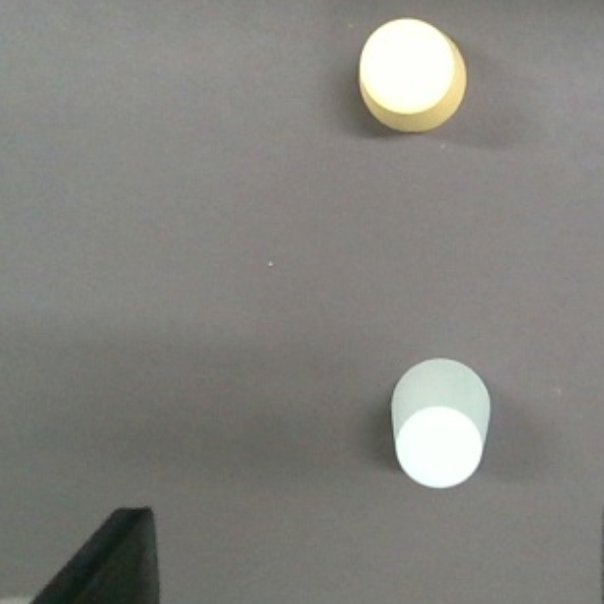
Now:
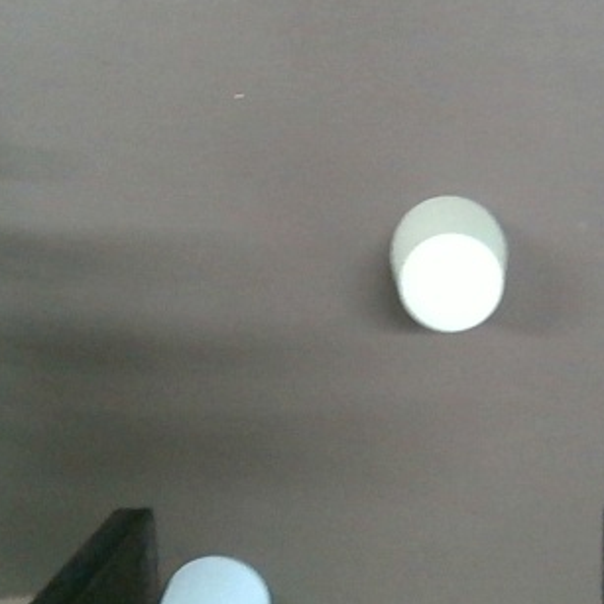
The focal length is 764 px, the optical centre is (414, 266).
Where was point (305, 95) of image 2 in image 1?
[326, 267]
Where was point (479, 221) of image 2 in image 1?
[467, 381]
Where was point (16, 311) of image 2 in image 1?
[64, 430]
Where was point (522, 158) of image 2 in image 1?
[508, 331]
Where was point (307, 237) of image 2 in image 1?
[320, 384]
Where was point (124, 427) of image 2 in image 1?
hidden
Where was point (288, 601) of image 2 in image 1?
out of view
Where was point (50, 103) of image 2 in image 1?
[110, 258]
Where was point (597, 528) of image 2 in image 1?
out of view
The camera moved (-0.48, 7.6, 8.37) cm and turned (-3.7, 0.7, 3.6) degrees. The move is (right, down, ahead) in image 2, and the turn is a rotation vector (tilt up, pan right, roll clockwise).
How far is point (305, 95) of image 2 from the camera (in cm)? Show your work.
In image 1: (326, 267)
Lens distortion: small
Corrected for the turn = (326, 267) rotated by (3.7, -0.7, -3.6) degrees = (315, 223)
Parallax in y = 223 − 95 = 128 px
Pixels from centre = 223 − 266 = -43 px
Depth = (focal length × move down − pixels from centre × move ahead) / parallax = (764 × 7.6 − (-43) × 8.37) / 128 = (5806.4 − (-359.91)) / 128 = 6166.31 / 128 = 48.2 cm
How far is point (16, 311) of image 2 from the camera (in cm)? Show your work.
In image 1: (64, 430)
Lens distortion: small
Corrected for the turn = (64, 430) rotated by (3.7, -0.7, -3.6) degrees = (67, 401)
Parallax in y = 401 − 311 = 90 px
Pixels from centre = 401 − 266 = 135 px
Depth = (focal length × move down − pixels from centre × move ahead) / parallax = (764 × 7.6 − 135 × 8.37) / 90 = (5806.4 − 1129.95) / 90 = 4676.45 / 90 = 52.0 cm
